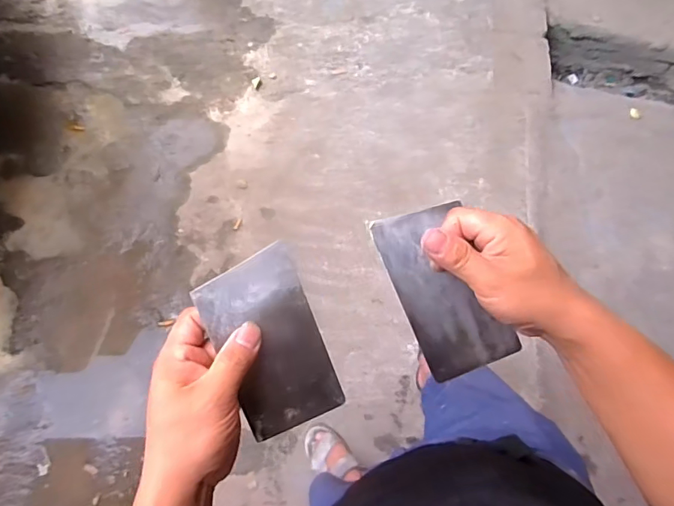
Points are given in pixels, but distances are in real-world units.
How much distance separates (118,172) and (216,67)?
0.522 meters

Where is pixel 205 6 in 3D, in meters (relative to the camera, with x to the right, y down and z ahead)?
(-0.505, -0.947, 1.842)

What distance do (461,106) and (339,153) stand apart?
43.8cm

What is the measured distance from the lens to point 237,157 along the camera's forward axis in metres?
1.683

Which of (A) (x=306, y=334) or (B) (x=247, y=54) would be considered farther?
(B) (x=247, y=54)

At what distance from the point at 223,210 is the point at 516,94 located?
104.8 centimetres

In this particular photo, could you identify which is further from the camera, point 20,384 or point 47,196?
point 47,196

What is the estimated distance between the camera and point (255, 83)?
172.9 cm

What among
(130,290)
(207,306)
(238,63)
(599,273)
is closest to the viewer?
(207,306)

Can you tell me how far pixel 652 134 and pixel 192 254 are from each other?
1609mm

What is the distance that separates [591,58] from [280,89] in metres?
1.199

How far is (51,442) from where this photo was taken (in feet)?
4.699

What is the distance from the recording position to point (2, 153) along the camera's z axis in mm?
1648

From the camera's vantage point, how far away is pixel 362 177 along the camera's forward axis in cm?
153.9

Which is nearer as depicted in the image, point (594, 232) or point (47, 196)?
point (594, 232)

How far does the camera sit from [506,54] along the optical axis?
62.33 inches

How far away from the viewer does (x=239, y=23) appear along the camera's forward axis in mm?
1787

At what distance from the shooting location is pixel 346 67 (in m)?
1.685

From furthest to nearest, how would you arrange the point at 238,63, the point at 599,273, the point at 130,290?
the point at 238,63 > the point at 130,290 > the point at 599,273

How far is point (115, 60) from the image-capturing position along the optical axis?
1780 millimetres

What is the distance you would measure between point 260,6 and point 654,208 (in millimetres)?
1569

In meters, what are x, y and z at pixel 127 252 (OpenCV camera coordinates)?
(-0.685, -0.003, 1.569)

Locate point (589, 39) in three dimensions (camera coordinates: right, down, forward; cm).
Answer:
(92.8, -78.4, 176.7)
